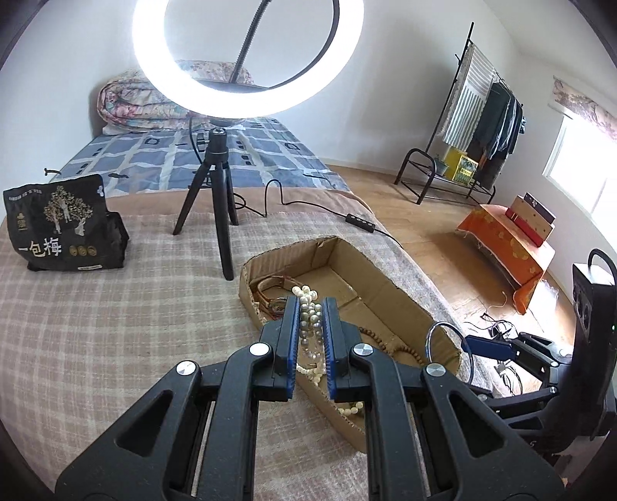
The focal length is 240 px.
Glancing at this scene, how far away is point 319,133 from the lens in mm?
1648

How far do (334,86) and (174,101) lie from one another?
5.211ft

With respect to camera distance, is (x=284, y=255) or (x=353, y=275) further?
(x=353, y=275)

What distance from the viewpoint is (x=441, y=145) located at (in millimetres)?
1777

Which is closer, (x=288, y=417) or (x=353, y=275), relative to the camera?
(x=288, y=417)

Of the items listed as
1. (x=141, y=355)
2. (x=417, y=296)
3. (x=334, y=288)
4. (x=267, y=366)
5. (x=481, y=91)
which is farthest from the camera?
(x=481, y=91)

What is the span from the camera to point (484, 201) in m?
2.450

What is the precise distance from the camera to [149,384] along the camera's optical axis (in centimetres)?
17.4

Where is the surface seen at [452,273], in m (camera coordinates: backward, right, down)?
(-1.101, 0.766, 0.161)

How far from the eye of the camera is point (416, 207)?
5.419 ft

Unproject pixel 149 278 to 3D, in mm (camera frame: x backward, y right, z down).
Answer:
(-278, -224, 50)

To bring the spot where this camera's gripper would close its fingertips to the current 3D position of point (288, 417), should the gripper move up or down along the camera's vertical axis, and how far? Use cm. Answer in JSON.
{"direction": "down", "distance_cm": 14.5}

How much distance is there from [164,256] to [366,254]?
358 mm

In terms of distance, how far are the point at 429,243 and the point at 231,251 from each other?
1232 mm

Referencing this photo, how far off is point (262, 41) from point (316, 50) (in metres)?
0.370

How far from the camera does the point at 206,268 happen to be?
327mm

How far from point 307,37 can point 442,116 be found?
1154mm

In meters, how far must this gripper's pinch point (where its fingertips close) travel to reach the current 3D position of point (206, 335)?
0.183

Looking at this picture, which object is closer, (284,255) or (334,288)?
(284,255)

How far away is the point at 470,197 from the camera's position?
2634mm

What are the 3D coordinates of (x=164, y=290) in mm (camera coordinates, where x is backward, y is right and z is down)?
(-273, -194, 64)

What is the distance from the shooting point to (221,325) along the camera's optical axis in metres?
0.263

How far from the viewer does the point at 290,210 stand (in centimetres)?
50.6

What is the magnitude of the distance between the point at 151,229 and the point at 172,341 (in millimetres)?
218

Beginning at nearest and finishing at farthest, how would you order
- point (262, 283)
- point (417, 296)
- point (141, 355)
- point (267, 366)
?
point (267, 366) < point (141, 355) < point (262, 283) < point (417, 296)

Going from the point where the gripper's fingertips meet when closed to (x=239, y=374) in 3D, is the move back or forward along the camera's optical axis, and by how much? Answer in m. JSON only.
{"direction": "back", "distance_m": 0.069}

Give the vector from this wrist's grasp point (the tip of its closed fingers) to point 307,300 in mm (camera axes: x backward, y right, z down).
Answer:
(5, -1, -4)
